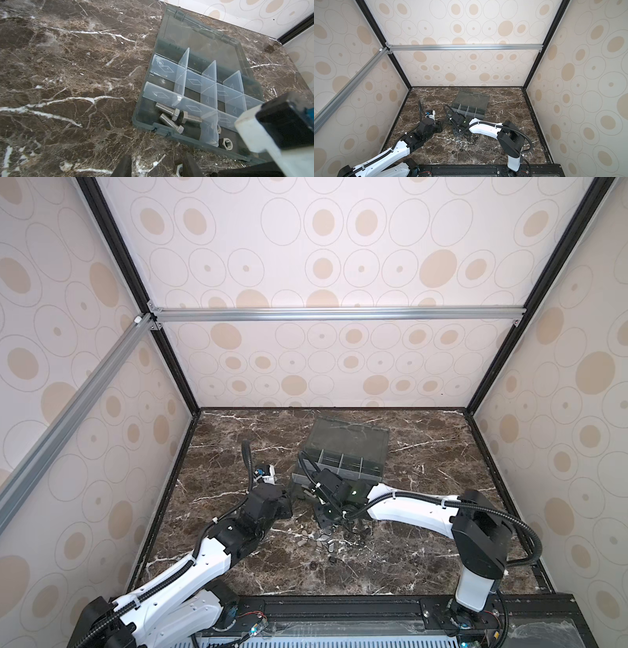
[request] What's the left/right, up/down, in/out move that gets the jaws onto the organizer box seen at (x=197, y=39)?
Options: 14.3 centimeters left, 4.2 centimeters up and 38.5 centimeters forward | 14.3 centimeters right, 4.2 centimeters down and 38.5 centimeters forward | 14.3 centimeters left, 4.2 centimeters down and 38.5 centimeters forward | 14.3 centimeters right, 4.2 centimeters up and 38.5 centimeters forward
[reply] 14.3 centimeters right, 4.2 centimeters up and 38.5 centimeters forward
